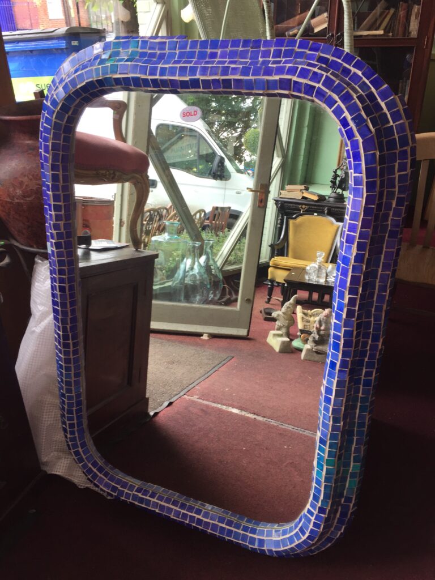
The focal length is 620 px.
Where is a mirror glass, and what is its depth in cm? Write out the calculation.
Location: (171, 241)
Edge pixels: (194, 493), (235, 96)
Span in the image = √((235 − 194)² + (493 − 96)²) = 399 px
Real span ≈ 73.0 cm
Distance from the camera = focal length × real span ÷ span in the image = 620 × 73.0 ÷ 399 = 113.4 cm
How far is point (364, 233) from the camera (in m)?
0.524
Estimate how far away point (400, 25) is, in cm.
139.5
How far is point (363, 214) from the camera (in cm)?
52.0
